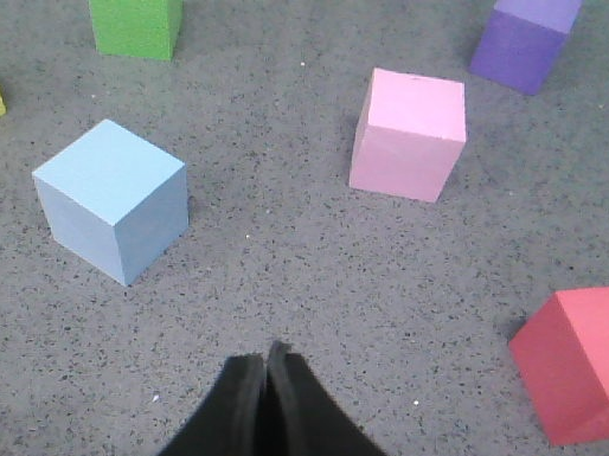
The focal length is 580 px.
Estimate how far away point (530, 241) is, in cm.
39.6
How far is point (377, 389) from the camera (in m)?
0.33
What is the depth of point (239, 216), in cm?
39.0
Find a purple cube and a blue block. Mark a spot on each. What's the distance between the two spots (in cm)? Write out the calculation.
Purple cube: at (525, 36), depth ≈ 45.9 cm
Blue block: at (111, 192), depth ≈ 31.4 cm
Offset in the image plane ≈ 31.8 cm
Depth offset = 45.9 − 31.4 = 14.5 cm
Distance = √(offset in the image plane² + depth offset²) = √(31.8² + 14.5²) = 34.9 cm
